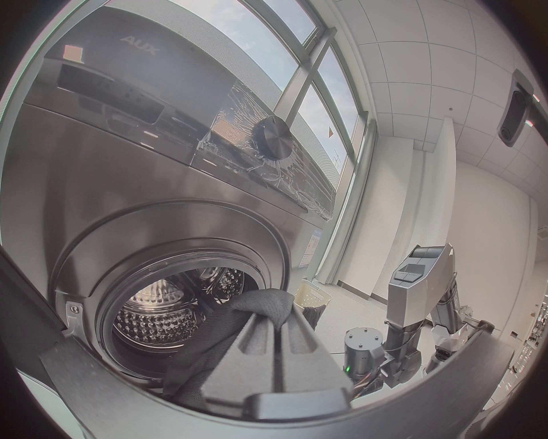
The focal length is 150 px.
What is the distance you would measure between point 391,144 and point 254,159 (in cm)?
315.6

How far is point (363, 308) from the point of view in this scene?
1.65 meters

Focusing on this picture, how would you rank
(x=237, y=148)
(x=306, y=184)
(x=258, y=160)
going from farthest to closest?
(x=306, y=184)
(x=258, y=160)
(x=237, y=148)

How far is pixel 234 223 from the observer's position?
0.20 metres

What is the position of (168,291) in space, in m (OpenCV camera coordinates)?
(-0.370, 0.254, 0.423)

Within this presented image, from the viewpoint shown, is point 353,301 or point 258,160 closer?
point 258,160

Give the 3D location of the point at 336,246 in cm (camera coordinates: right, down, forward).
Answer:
(90.0, 38.9, 203.3)

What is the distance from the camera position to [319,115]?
127.5 cm

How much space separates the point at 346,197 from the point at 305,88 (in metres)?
1.61

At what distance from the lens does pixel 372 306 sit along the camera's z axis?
5.890ft

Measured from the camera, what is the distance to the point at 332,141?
1.58 meters

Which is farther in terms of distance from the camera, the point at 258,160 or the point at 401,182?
the point at 401,182

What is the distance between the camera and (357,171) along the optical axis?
2.11 metres

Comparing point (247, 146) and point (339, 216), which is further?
point (339, 216)

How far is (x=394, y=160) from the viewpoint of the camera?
2022 millimetres

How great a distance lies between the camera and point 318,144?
138.6 centimetres

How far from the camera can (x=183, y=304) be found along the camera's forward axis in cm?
46.4

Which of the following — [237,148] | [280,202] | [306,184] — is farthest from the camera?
[306,184]

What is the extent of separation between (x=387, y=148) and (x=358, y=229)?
160.6 centimetres

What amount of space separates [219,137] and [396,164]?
9.729ft

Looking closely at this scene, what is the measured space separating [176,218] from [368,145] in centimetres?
285.2

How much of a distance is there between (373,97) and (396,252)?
2.44m

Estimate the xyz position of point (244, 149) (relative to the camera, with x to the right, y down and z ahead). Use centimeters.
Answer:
(-3.3, -7.9, 15.8)
